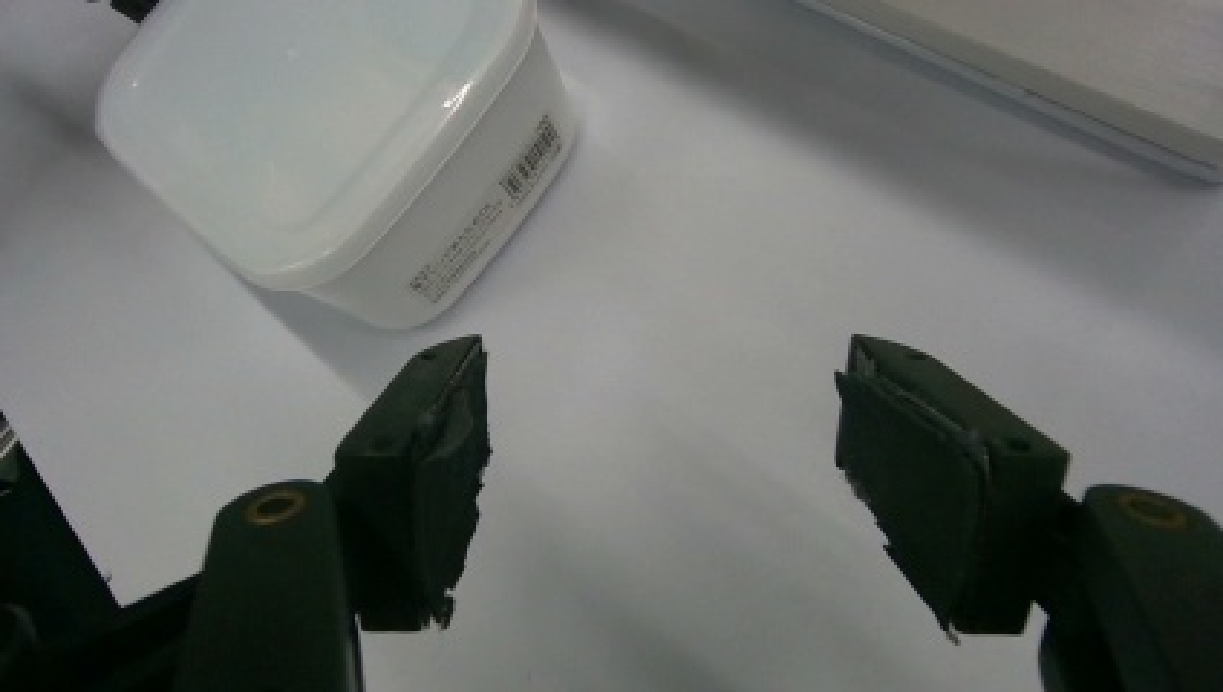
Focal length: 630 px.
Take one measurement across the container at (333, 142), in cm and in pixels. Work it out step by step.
Actual size: about 13.2 cm
Opposite edges: (122, 164), (563, 164)
Apparent size = 563 - 122 = 441 px
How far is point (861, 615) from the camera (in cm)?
16.2
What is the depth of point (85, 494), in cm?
23.6
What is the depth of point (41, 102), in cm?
30.7
